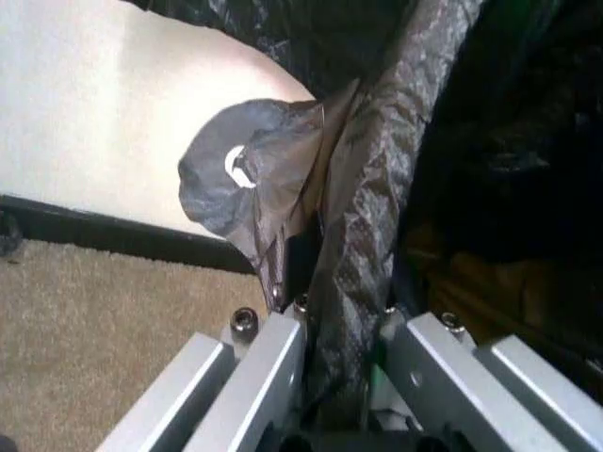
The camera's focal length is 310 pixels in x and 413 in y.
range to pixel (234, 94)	36.5 centimetres
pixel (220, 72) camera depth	34.5 centimetres
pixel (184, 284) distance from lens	50.0 centimetres
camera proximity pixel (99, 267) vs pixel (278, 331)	Pixel (278, 331)
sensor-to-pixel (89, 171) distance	37.4 centimetres
